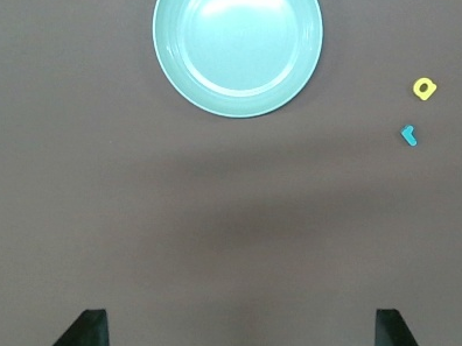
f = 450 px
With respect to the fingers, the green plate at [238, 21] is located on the left.
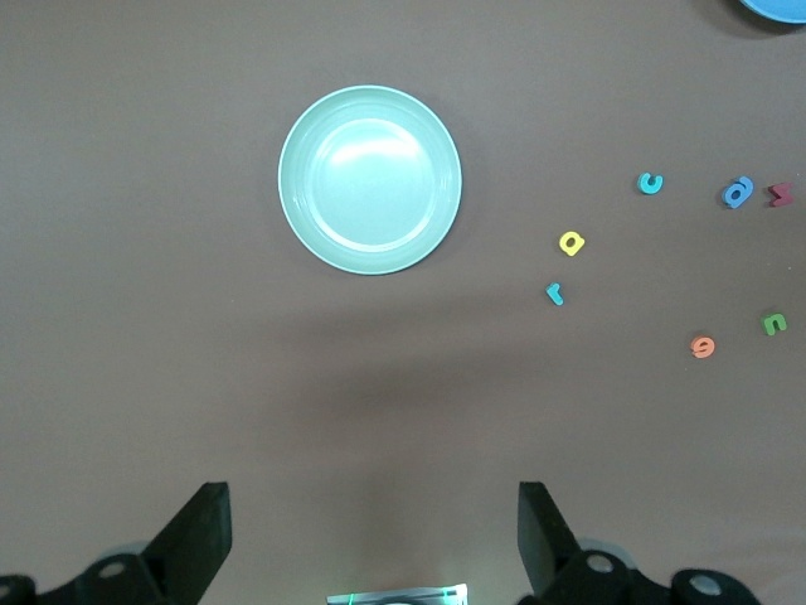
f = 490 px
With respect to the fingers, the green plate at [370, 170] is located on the left.
